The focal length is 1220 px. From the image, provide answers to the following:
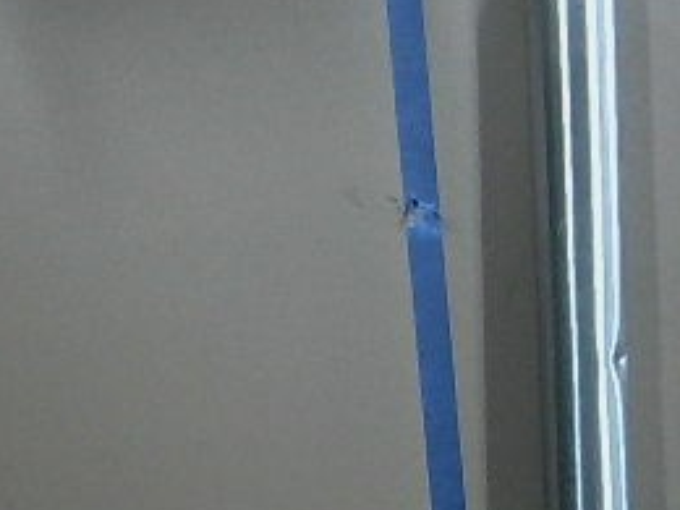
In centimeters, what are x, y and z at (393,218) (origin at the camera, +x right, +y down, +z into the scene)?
(1.5, -1.0, 34.4)

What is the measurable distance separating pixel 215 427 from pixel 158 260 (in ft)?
0.163

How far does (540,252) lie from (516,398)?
4.2cm

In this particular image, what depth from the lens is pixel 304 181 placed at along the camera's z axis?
34.2 cm

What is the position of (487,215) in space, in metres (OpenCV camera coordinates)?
(0.041, -0.011, 0.345)

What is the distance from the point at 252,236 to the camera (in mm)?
341

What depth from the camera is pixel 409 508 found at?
34.4cm

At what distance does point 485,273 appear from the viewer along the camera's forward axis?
1.131ft

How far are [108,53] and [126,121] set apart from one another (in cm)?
1.9

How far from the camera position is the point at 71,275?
1.112 ft

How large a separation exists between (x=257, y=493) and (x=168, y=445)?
2.9 cm

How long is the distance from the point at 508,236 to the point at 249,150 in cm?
7.6

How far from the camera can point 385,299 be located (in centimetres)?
34.3

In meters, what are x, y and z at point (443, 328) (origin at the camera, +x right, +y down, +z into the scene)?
(0.029, 0.021, 0.344)

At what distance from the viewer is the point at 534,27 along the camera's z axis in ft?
1.105

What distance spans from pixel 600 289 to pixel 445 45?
80 mm

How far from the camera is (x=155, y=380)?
0.340 meters

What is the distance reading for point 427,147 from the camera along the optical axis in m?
0.344
